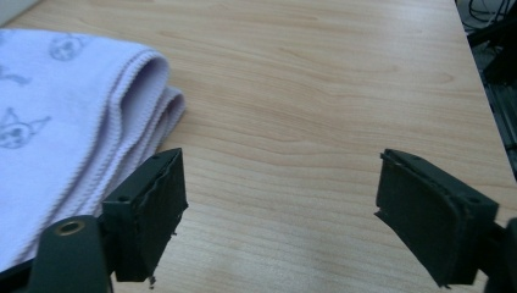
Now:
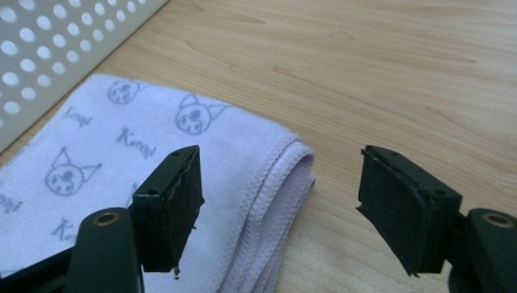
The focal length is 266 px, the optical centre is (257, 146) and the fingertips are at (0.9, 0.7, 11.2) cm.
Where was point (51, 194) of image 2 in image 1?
out of view
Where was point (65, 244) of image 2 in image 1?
out of view
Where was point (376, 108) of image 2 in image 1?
[242, 52]
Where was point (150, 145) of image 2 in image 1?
[25, 76]
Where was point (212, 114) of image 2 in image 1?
[83, 42]
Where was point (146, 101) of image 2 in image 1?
[21, 41]
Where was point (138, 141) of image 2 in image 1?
[13, 74]
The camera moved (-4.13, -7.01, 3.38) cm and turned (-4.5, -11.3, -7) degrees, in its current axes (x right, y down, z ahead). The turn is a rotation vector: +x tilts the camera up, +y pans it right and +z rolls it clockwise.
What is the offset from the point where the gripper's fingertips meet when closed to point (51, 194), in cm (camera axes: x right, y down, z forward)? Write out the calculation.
Match in image 1: out of view, so can't triangulate
Estimated depth ≈ 14.1 cm
Right of the camera ≈ -11.1 cm
Down from the camera ≈ 2.6 cm
From the fingertips = (right, down, depth) - fingertips = (-11.1, 2.6, 14.1) - (0.9, 0.7, 11.2) = (-12.0, 1.9, 2.9) cm
Is that point where the fingertips would close? no
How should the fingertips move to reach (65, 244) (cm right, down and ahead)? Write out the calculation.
Match in image 1: out of view, so can't triangulate
Estimated depth ≈ 13.0 cm
Right of the camera ≈ -9.5 cm
Down from the camera ≈ 4.9 cm
From the fingertips = (right, down, depth) - fingertips = (-9.5, 4.9, 13.0) - (0.9, 0.7, 11.2) = (-10.4, 4.2, 1.8) cm
Is that point where the fingertips would close? no
